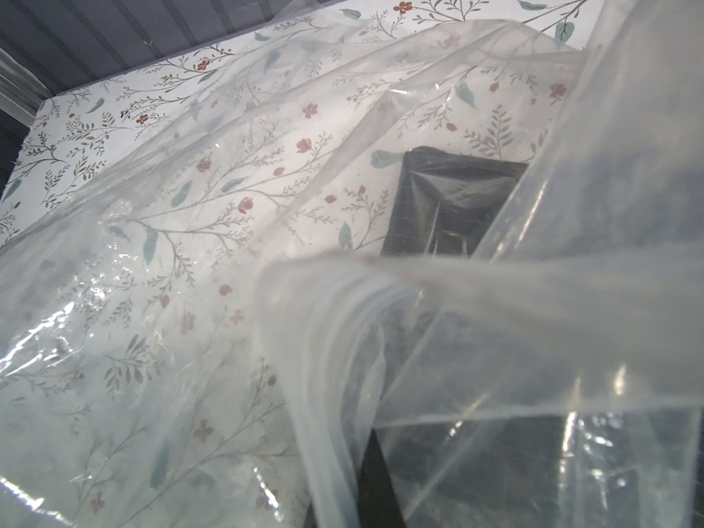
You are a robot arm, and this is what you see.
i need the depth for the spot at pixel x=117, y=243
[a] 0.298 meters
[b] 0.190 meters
[a]
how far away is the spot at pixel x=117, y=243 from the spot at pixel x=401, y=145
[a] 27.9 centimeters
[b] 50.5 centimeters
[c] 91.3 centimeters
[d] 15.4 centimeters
[a]
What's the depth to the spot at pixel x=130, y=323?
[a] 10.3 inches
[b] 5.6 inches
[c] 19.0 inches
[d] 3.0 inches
[a]
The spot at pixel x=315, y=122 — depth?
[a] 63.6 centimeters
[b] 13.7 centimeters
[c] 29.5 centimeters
[c]
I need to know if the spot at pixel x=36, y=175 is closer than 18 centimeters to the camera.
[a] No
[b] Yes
[a]
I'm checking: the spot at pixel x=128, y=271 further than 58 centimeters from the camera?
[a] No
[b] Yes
[a]
